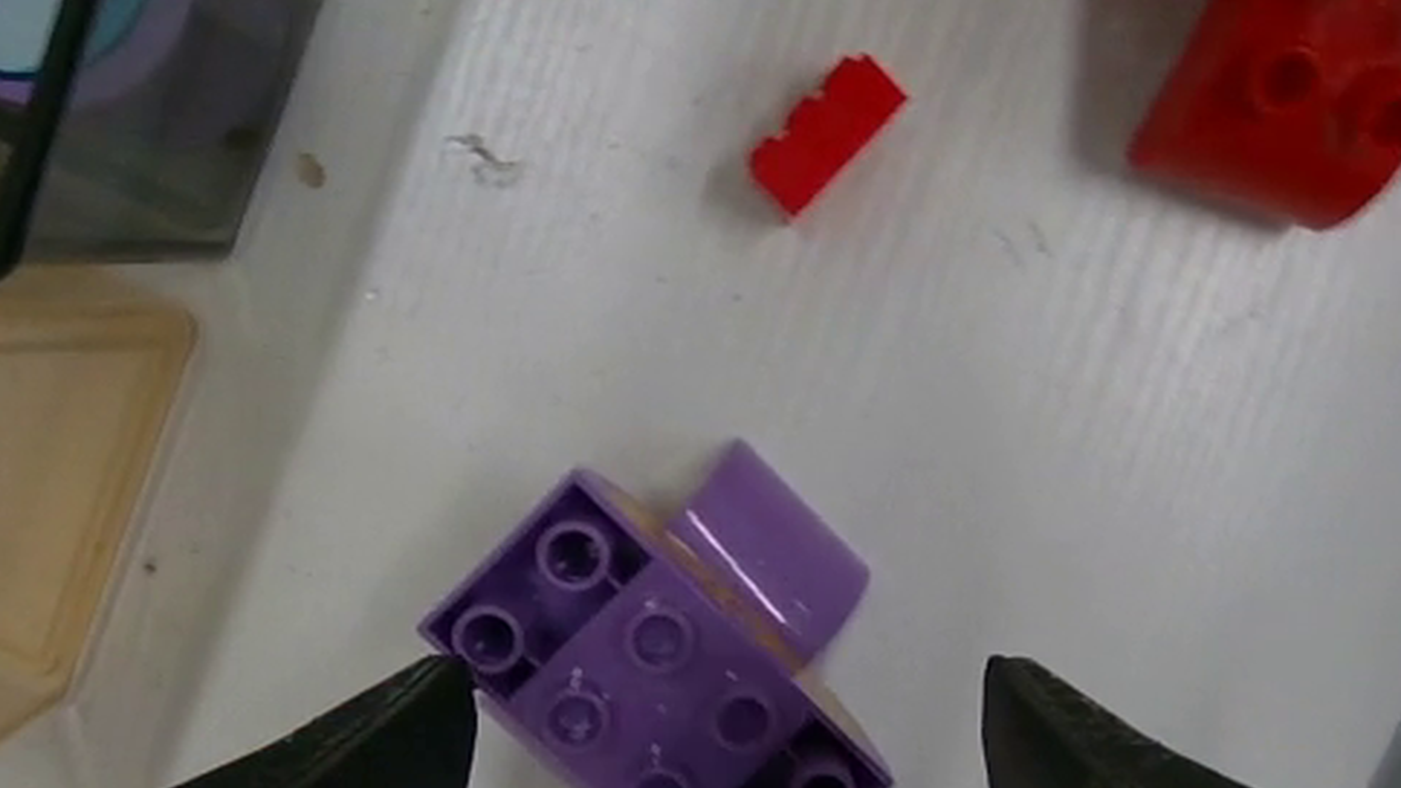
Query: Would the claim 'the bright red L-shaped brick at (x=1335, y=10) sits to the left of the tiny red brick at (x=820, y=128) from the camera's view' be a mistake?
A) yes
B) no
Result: A)
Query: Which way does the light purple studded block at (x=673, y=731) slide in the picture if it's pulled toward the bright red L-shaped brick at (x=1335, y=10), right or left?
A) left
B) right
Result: B)
